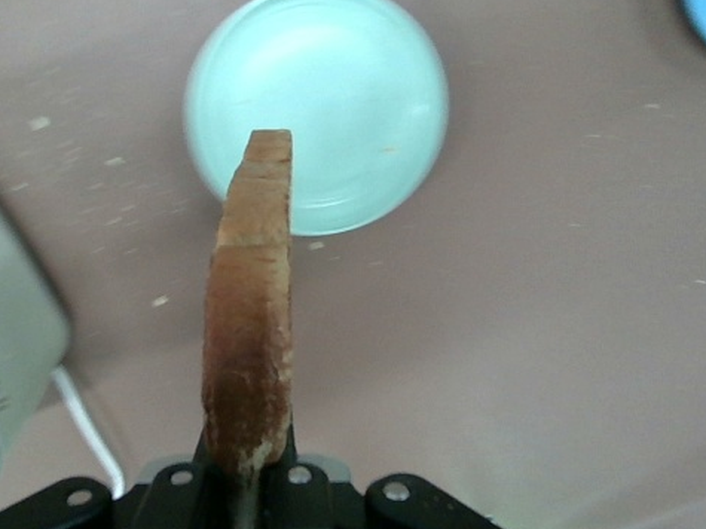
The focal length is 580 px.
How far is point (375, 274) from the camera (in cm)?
52.7
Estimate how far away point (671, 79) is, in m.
0.479
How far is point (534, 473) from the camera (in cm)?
61.9
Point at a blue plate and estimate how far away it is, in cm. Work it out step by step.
Pixel: (330, 64)
Endpoints: (202, 50), (435, 160)
Apparent size = √((435 − 202)² + (160 − 50)²) = 258 px
Actual size ≈ 20.7 cm
Depth = focal length × actual size ÷ apparent size = 580 × 20.7 ÷ 258 = 46.5 cm
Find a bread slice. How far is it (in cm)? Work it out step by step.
Pixel: (247, 341)
Endpoints: (206, 304), (289, 306)
Apparent size = √((289 − 206)² + (306 − 304)²) = 83 px
Actual size ≈ 1.7 cm
Depth = focal length × actual size ÷ apparent size = 580 × 1.7 ÷ 83 = 11.9 cm
